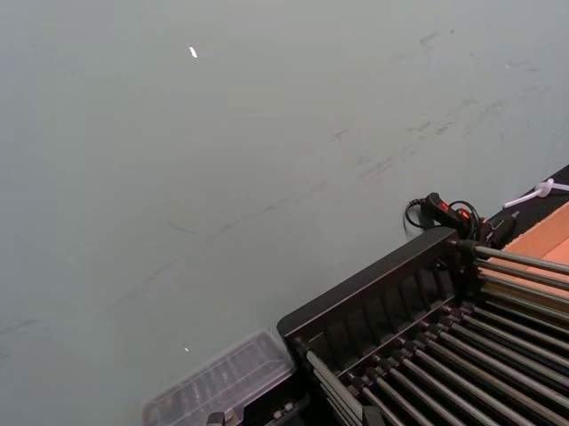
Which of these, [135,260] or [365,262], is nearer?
[135,260]

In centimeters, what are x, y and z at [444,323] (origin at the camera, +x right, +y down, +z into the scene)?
(17.4, 12.2, 38.7)

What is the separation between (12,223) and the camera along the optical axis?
13.40 inches

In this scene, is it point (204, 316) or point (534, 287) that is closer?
point (534, 287)

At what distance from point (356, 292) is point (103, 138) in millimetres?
302

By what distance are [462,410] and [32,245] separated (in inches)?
16.76

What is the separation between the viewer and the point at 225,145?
38.6 centimetres

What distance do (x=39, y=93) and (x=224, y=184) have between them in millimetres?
191

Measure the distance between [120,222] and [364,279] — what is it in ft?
0.889

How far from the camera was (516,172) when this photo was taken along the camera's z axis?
55.6cm

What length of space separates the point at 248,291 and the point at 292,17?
315 millimetres

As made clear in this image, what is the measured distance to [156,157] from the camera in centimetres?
36.6

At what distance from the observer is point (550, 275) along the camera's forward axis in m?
0.320

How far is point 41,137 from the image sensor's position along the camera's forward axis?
0.330 meters

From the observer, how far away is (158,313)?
402 mm

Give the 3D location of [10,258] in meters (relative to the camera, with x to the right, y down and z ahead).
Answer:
(-0.275, 0.045, 0.346)

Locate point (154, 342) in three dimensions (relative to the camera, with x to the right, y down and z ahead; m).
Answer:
(-0.155, 0.150, 0.408)

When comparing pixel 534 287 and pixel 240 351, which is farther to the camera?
pixel 240 351

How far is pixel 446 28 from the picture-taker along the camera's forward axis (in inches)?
17.74

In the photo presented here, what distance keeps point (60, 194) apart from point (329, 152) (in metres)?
0.294

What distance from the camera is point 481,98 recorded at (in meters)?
0.500
